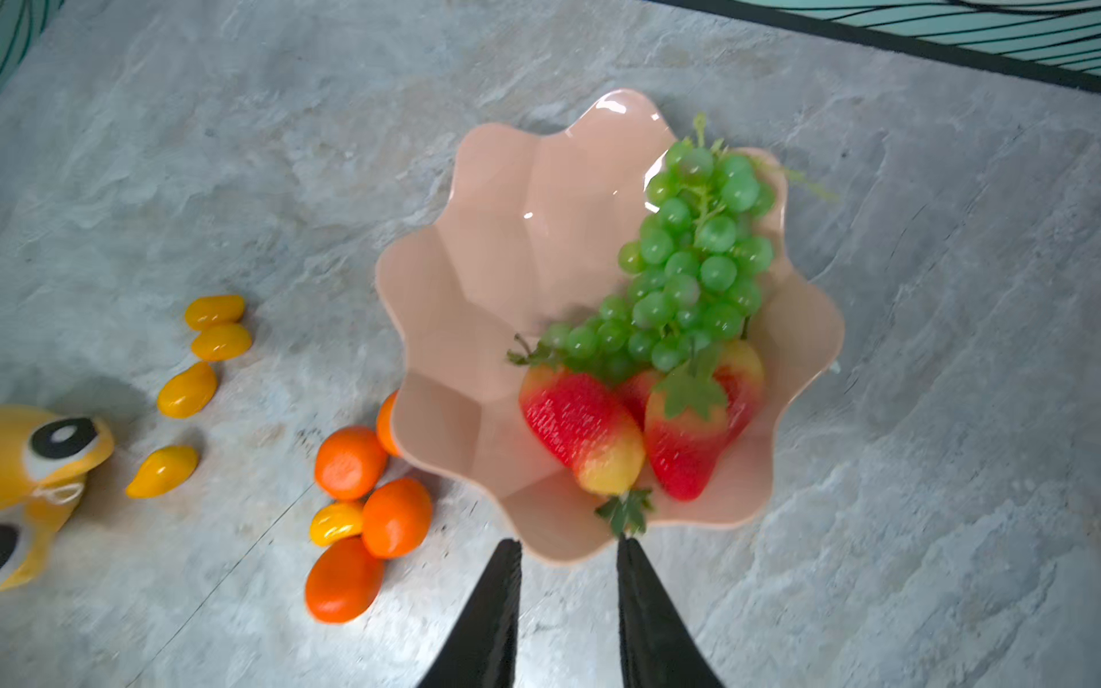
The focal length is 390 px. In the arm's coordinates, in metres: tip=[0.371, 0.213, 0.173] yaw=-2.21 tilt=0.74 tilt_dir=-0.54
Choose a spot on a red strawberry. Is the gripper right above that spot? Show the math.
Red strawberry: at (632, 393)
Where the gripper would land: (582, 501)
Error right in the picture ≈ 0.029 m
Error up in the picture ≈ 0.054 m
Picture right, in the arm's axes = (cos(yaw), sin(yaw)) = (cos(-2.21), sin(-2.21)) = (-0.597, -0.803)
Picture up, in the arm's axes = (-sin(yaw), cos(yaw)) = (0.803, -0.597)
Move = error right * picture right + error up * picture up = 0.029 * (-0.597, -0.803) + 0.054 * (0.803, -0.597) = (0.026, -0.056) m
Goal = tip + move = (0.371, 0.213) + (0.026, -0.056) = (0.397, 0.157) m
Distance to move = sqrt(0.026^2 + (-0.056)^2) = 0.062 m
Lined up (within 0.02 m)? 0.062 >= 0.02, so no
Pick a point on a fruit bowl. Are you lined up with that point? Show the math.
Fruit bowl: at (510, 266)
Where the gripper would land: (582, 501)
Error right in the picture ≈ -0.049 m
Error up in the picture ≈ 0.143 m
Picture right, in the arm's axes = (cos(yaw), sin(yaw)) = (cos(-2.21), sin(-2.21)) = (-0.597, -0.803)
Picture up, in the arm's axes = (-sin(yaw), cos(yaw)) = (0.803, -0.597)
Move = error right * picture right + error up * picture up = -0.049 * (-0.597, -0.803) + 0.143 * (0.803, -0.597) = (0.144, -0.046) m
Goal = tip + move = (0.371, 0.213) + (0.144, -0.046) = (0.515, 0.167) m
Distance to move = sqrt(0.144^2 + (-0.046)^2) = 0.151 m
Lined up (within 0.02 m)? 0.151 >= 0.02, so no
